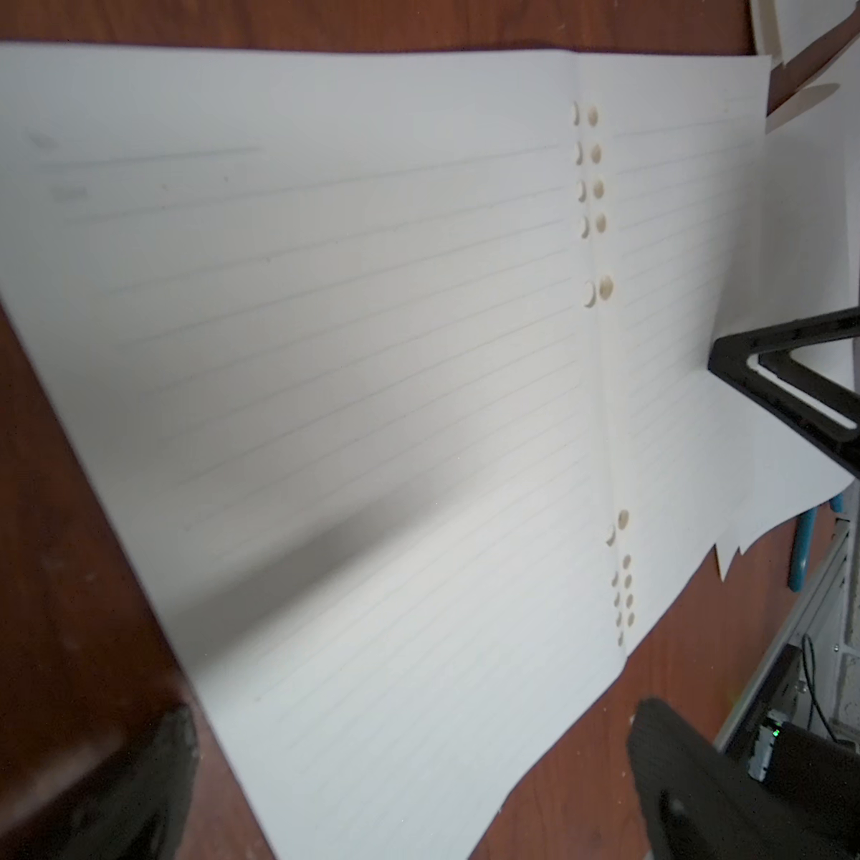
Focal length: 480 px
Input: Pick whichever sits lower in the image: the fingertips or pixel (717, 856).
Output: pixel (717, 856)
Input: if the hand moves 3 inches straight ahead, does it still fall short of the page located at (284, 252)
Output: no
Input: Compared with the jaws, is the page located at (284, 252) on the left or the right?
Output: left
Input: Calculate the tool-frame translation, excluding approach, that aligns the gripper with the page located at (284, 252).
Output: left: 1.1 inches; up: 3.0 inches
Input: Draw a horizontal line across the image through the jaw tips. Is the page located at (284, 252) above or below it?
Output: above
